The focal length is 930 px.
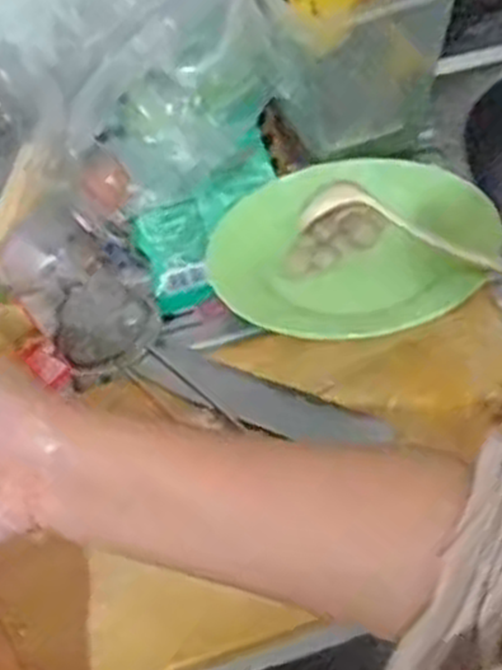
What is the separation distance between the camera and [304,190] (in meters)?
0.669

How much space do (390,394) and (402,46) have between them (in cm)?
27.1

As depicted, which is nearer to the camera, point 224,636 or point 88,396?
point 224,636

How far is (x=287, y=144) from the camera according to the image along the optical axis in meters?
0.748

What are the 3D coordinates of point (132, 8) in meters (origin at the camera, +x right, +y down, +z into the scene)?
(-0.080, -0.224, 0.667)

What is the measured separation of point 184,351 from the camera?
2.087 feet

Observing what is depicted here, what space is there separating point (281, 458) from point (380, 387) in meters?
0.184

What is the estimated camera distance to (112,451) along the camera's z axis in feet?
1.328

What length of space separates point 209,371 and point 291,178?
16.1 cm

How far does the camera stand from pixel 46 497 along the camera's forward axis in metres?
0.401

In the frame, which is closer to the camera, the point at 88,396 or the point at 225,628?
the point at 225,628

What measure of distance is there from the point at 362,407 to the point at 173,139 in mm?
251

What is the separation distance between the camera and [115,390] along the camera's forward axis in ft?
1.978

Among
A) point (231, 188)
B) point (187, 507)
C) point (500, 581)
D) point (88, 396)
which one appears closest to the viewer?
point (500, 581)

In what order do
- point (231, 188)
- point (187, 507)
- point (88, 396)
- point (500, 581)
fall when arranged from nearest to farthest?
1. point (500, 581)
2. point (187, 507)
3. point (88, 396)
4. point (231, 188)

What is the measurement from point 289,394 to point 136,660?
7.37 inches

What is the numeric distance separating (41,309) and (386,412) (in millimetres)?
268

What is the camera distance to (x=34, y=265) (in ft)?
2.298

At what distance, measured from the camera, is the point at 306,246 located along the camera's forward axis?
2.134ft

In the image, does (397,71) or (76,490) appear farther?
(397,71)

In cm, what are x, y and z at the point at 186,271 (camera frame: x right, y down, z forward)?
(-4.5, -4.4, 67.3)

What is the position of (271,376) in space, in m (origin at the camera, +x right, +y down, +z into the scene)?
(0.014, 0.028, 0.607)

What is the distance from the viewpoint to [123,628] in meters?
0.521
